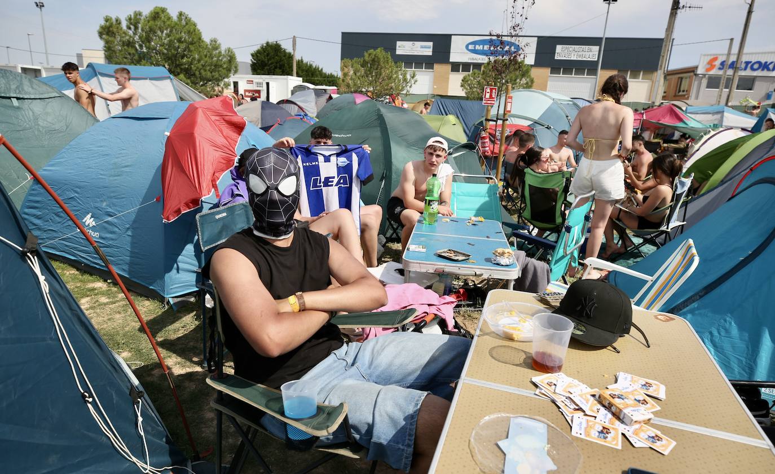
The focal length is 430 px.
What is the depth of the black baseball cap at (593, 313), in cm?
163.4
